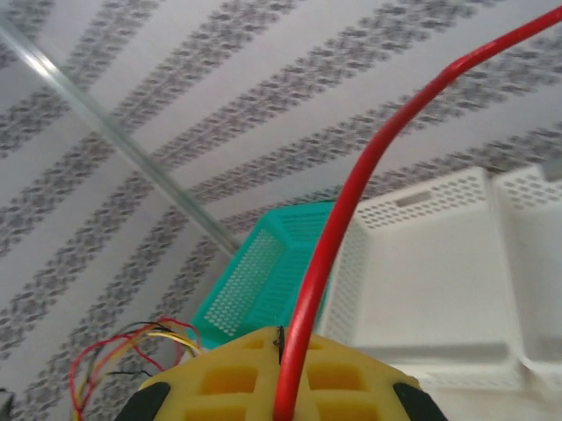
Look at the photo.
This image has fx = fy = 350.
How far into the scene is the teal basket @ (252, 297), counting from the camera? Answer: 80.2 cm
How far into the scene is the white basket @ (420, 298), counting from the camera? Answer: 55.1 cm
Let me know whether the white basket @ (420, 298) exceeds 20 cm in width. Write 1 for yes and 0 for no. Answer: 1
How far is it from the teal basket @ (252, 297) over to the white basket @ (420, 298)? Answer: 38.8 cm
